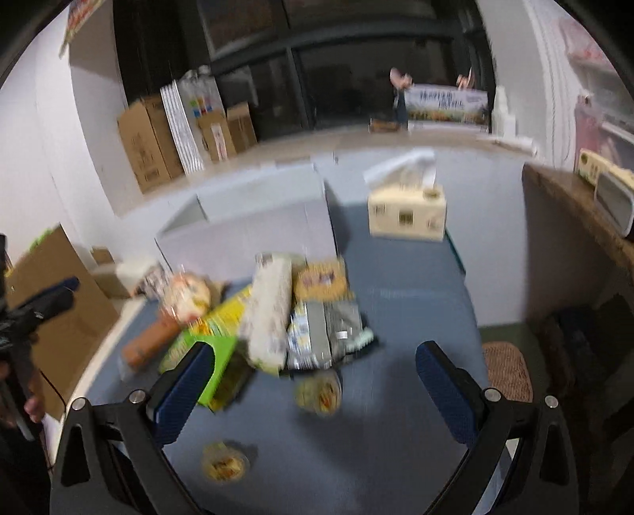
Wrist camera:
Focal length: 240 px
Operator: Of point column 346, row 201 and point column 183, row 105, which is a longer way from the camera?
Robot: Point column 183, row 105.
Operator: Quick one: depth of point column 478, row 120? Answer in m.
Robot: 0.543 metres.
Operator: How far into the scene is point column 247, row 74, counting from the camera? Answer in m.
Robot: 0.798 metres.
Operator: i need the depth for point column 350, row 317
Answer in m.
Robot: 0.243 metres.
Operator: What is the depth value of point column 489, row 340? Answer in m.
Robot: 0.726 metres.
